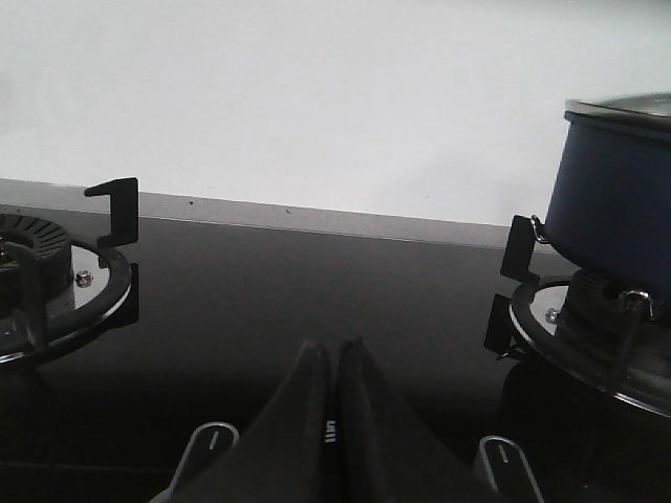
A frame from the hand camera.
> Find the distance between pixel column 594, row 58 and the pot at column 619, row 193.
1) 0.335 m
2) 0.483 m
1
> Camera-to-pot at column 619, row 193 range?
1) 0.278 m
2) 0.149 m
1
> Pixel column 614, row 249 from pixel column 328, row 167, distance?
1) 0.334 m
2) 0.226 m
1
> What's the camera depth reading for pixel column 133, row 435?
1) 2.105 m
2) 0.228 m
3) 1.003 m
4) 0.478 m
2
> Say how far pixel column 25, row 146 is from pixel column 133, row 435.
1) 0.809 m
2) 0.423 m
2
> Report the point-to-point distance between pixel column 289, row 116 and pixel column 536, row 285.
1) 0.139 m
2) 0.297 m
2
